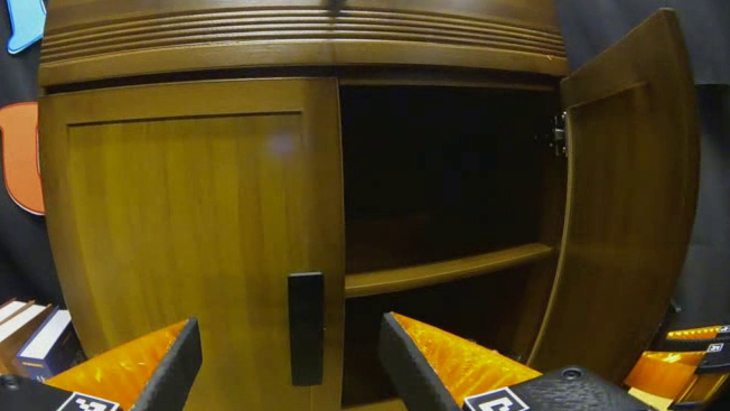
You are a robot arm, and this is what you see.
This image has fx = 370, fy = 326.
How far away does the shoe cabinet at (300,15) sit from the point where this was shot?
0.255 m.
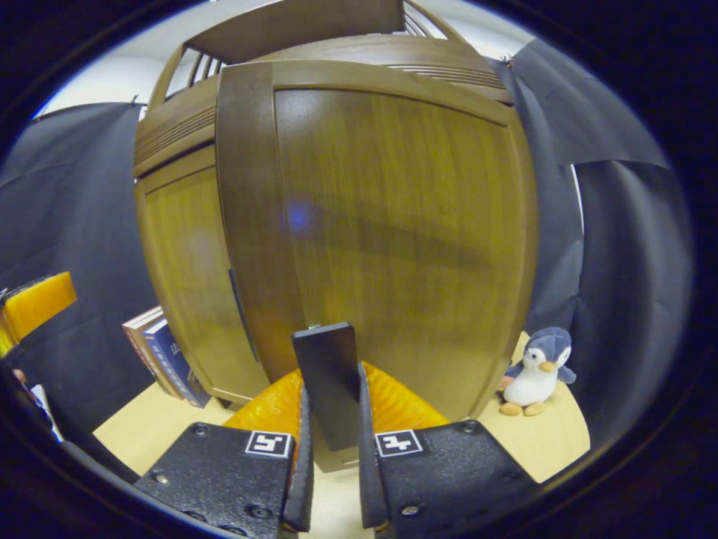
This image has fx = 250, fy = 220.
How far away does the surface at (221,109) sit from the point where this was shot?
0.098 m.
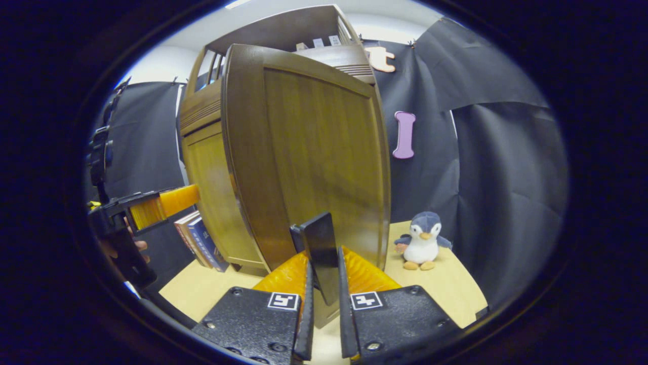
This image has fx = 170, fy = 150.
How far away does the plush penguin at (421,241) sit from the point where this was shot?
0.415 m.
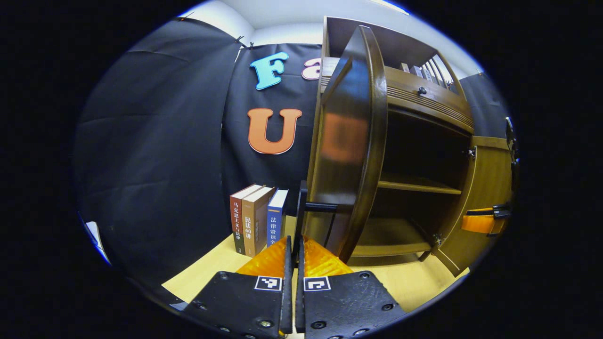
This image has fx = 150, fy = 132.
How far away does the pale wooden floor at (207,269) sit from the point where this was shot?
0.296 m.
